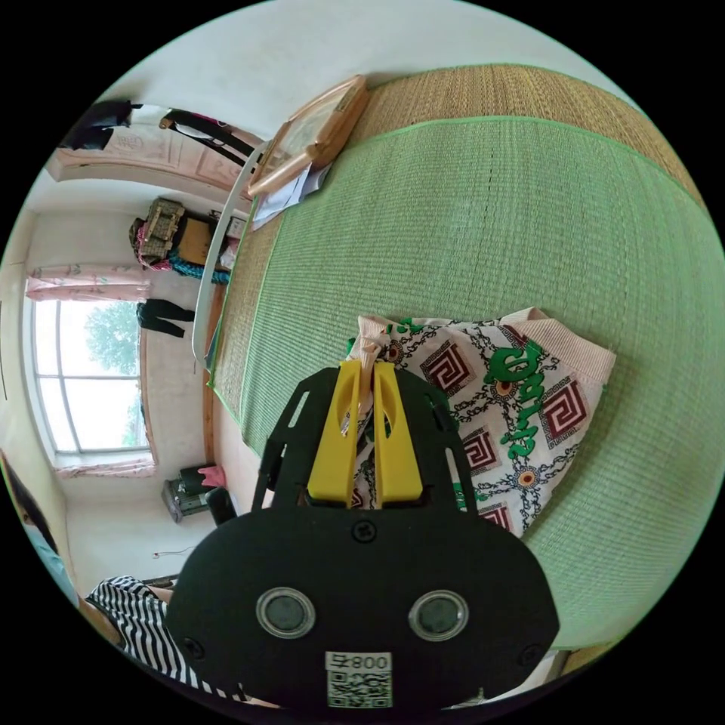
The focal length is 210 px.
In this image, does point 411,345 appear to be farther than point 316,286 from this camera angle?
No

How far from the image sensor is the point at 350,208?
0.284 metres

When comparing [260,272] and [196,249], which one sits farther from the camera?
[196,249]

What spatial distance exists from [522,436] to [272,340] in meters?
0.428

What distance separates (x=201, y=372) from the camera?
2368 millimetres

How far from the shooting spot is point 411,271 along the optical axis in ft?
0.743

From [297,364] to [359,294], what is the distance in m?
0.158

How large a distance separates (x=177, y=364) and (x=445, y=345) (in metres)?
3.120

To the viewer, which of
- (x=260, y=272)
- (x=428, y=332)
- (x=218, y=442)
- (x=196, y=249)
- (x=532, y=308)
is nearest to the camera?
(x=532, y=308)

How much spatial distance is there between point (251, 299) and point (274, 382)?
24.7 centimetres

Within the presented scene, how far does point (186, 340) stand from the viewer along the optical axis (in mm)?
2081

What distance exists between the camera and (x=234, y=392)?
1.729 ft

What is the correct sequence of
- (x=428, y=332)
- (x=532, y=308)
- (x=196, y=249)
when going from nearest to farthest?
(x=532, y=308) → (x=428, y=332) → (x=196, y=249)

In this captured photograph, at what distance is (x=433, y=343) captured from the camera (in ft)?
0.667

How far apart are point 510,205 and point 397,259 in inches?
5.86

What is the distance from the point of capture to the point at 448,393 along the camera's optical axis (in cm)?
19.2

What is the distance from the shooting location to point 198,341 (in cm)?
61.6

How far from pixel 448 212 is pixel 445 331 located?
145 millimetres

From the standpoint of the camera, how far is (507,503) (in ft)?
0.497

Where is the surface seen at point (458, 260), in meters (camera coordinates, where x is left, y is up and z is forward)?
(-0.098, 0.113, 0.194)

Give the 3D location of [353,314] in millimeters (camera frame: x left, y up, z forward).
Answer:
(14, 72, 277)

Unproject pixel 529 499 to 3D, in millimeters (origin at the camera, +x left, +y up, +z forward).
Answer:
(-155, -122, 139)

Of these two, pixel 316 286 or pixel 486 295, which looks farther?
pixel 316 286
